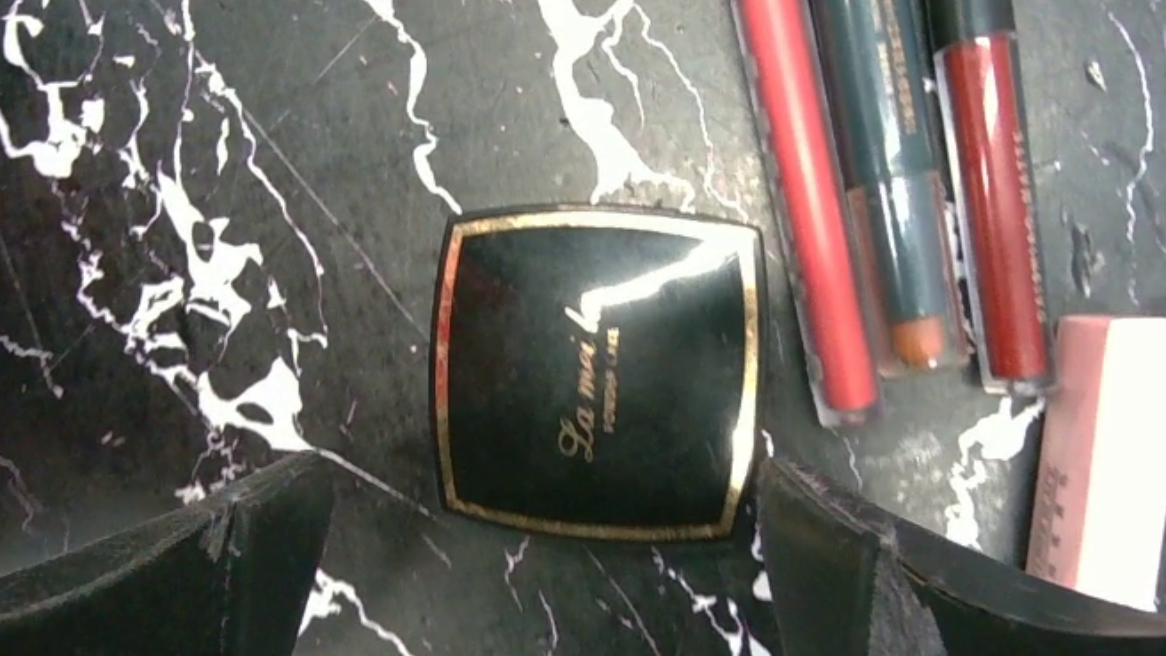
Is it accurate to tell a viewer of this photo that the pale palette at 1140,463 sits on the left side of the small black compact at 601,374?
no
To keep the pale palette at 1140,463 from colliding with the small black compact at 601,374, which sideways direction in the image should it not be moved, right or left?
left
